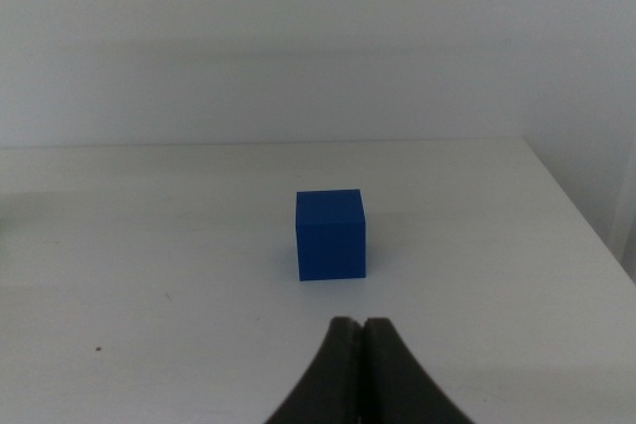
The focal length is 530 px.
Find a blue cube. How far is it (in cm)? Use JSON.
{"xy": [331, 234], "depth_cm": 38.3}
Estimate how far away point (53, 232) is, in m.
0.479
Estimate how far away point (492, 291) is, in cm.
38.8
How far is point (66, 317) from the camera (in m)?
0.377
